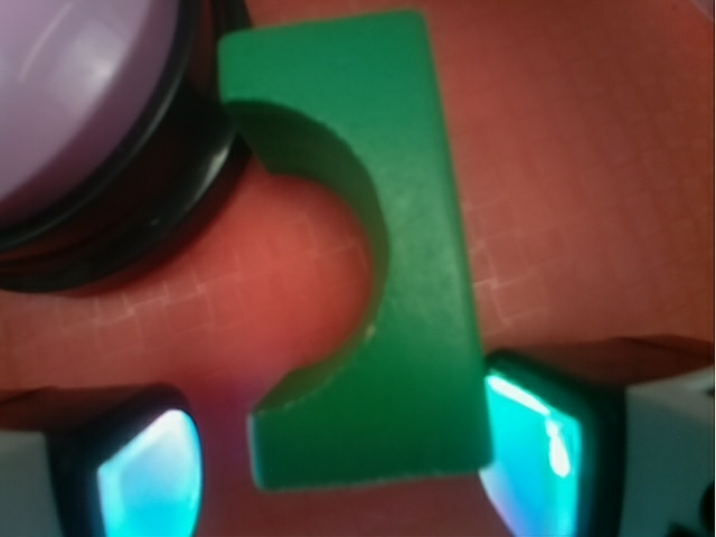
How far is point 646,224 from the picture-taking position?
7.6 cm

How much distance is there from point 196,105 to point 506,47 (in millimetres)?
69

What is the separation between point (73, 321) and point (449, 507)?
87mm

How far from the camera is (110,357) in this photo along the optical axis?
0.075 m

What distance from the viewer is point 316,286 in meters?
0.076

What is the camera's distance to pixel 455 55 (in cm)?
8.0

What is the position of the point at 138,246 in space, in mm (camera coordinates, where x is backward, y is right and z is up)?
(-69, -38, 5)

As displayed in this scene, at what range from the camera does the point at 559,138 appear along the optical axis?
0.256 feet

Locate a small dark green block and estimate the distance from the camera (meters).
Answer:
[415,256], 0.046 meters

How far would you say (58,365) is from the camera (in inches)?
2.95

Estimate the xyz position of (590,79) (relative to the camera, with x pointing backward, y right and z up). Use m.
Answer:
(-0.079, 0.058, 0.045)

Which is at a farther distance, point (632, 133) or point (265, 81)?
point (632, 133)

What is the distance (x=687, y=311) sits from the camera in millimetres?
74

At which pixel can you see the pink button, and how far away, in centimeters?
(78, 100), 5.0 centimeters

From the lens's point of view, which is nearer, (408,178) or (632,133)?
(408,178)

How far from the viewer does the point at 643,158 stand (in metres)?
0.077

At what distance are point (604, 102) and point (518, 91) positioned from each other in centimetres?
2.1
